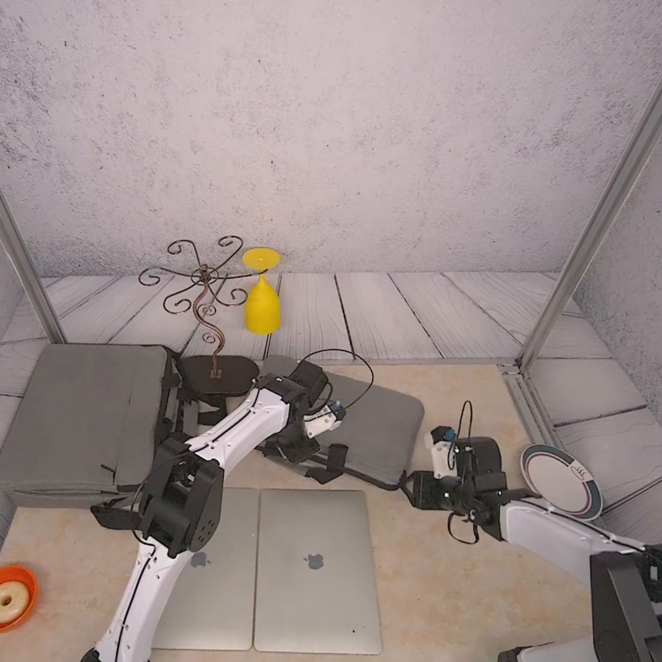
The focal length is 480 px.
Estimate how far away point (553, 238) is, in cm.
100.9
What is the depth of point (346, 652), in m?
0.791
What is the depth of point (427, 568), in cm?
89.0
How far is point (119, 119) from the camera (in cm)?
84.2
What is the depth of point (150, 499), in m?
0.625
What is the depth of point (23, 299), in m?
1.066
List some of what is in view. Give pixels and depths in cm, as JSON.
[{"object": "grey zippered laptop bag", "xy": [89, 423], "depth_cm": 101.4}, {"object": "silver apple laptop", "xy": [209, 603], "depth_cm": 113.1}, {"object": "copper wire jewelry stand", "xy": [214, 374], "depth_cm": 118.8}, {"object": "white donut in bowl", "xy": [5, 603], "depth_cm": 81.7}]
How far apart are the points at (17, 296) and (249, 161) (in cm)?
57.2
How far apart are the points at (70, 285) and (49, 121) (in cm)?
35.2
